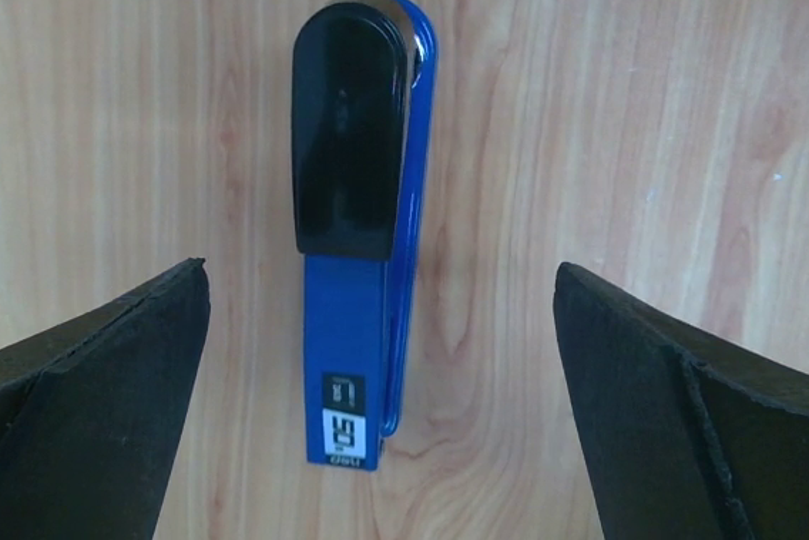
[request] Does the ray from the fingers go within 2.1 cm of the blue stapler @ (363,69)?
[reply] No
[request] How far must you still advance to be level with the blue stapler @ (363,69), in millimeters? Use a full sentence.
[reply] The fingertips would draw even with the blue stapler @ (363,69) after a forward move of 32 mm.
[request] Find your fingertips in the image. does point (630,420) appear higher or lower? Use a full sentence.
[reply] In the image, point (630,420) appears lower than the fingertips.
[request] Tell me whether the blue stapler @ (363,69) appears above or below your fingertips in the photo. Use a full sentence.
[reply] In the photo, the blue stapler @ (363,69) is above the fingertips.
